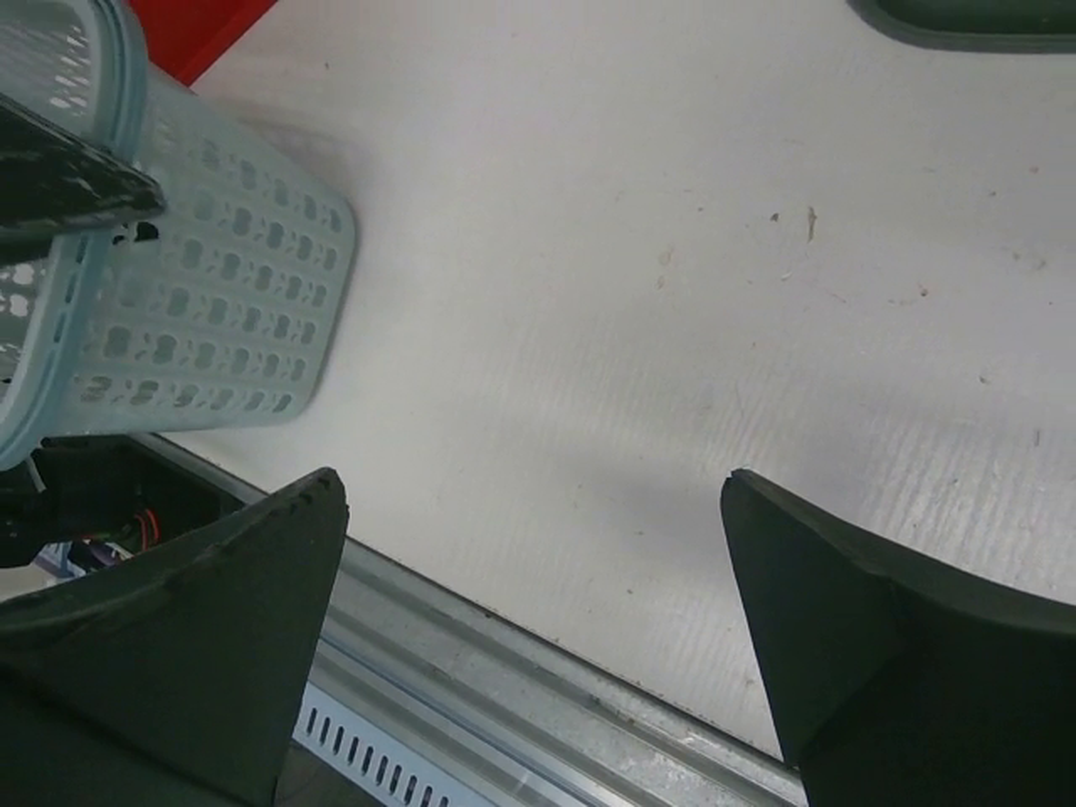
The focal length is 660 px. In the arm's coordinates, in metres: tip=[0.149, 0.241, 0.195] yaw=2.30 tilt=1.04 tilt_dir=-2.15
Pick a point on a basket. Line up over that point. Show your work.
Basket: at (202, 286)
Where the gripper would land: (687, 482)
Offset right in the image ≈ -0.198 m
Offset up in the image ≈ 0.089 m
Image right, in the arm's axes = (cos(yaw), sin(yaw)) = (cos(2.30), sin(2.30)) = (-0.666, 0.746)
Image up, in the arm's axes = (-sin(yaw), cos(yaw)) = (-0.746, -0.666)
Move = offset right * image right + offset up * image up = -0.198 * (-0.666, 0.746) + 0.089 * (-0.746, -0.666) = (0.065, -0.207) m
Goal = tip + move = (0.149, 0.241) + (0.065, -0.207) = (0.214, 0.034) m
Distance to move = sqrt(0.065^2 + (-0.207)^2) = 0.217 m
Already lined up (within 0.02 m)? 0.217 >= 0.02, so no
